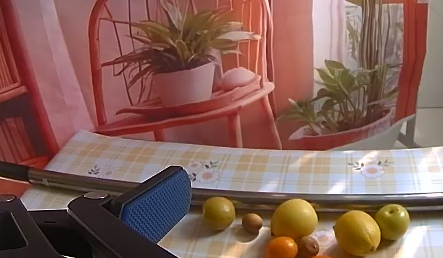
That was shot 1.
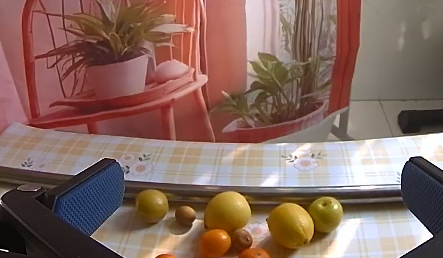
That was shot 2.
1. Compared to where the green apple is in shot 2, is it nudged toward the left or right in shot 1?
right
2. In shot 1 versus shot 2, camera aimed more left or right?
left
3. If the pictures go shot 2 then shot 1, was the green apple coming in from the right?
no
